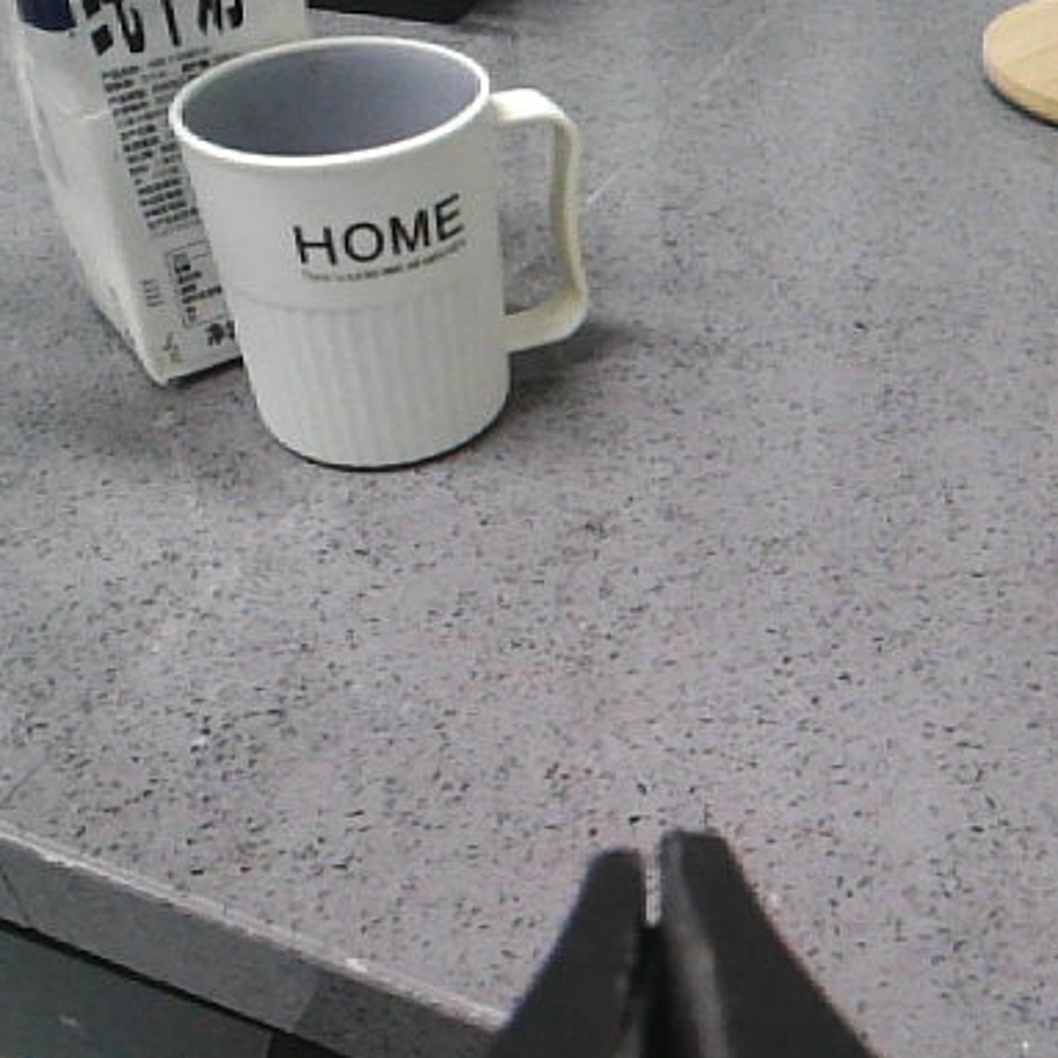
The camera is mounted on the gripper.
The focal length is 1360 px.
- need width of the cup
A. 10.6 cm
B. 5.4 cm
C. 20.8 cm
- A
- Quick one: depth of the cup?
A. 33.0 cm
B. 153.1 cm
C. 330.0 cm
D. 71.0 cm
- A
